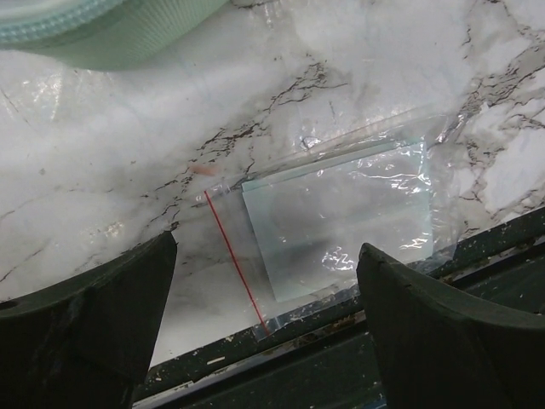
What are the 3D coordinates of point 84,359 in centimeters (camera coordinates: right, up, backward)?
(-5.0, -4.0, -8.8)

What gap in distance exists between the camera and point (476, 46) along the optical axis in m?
0.159

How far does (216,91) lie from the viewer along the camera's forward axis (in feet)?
0.465

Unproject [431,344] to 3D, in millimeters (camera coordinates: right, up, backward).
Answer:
(38, -33, -80)

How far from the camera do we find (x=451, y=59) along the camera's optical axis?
15.8 cm

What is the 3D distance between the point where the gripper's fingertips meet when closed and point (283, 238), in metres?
0.023

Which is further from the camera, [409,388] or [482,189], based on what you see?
[482,189]

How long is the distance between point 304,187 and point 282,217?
18 mm

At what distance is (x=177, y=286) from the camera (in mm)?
167

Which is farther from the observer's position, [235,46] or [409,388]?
[235,46]

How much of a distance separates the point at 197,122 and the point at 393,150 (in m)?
0.096

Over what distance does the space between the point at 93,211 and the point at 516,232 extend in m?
0.246

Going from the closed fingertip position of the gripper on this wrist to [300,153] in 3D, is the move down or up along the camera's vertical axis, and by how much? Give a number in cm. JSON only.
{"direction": "up", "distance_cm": 4.5}

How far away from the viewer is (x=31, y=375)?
0.068 meters

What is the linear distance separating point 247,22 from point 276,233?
0.095 meters

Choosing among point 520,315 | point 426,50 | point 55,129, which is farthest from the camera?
point 426,50

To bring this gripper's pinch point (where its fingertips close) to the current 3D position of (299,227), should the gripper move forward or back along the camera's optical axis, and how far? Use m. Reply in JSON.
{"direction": "forward", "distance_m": 0.021}

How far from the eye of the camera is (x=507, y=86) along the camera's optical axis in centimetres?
16.9

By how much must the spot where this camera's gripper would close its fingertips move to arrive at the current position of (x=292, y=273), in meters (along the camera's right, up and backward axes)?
(0.016, -0.016, -0.028)

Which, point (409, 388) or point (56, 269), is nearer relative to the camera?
point (409, 388)

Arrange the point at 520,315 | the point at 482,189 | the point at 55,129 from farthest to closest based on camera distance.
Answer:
1. the point at 482,189
2. the point at 55,129
3. the point at 520,315

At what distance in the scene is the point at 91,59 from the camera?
0.097 m

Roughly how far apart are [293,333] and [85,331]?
0.135 meters

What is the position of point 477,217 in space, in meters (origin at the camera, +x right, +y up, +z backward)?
(0.117, -0.005, -0.192)

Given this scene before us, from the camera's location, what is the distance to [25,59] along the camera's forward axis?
12.4 cm

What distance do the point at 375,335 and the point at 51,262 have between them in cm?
14.3

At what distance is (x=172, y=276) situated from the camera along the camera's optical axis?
0.162 m
